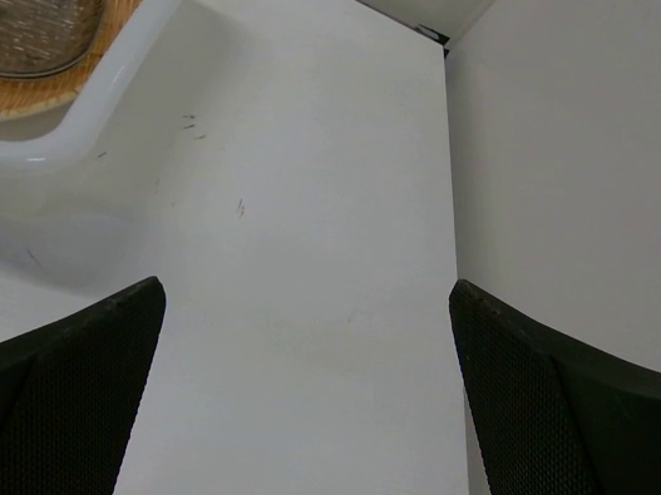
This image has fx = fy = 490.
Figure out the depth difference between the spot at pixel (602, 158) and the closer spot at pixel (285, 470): 6.0 centimeters
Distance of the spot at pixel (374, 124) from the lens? 54.5 centimeters
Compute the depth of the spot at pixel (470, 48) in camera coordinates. 66.2 centimeters
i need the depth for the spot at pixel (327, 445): 37.4 centimeters
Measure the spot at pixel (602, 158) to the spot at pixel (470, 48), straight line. 32.2 centimeters
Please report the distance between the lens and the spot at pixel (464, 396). 45.2 centimeters
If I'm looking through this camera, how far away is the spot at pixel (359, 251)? 46.2 centimeters
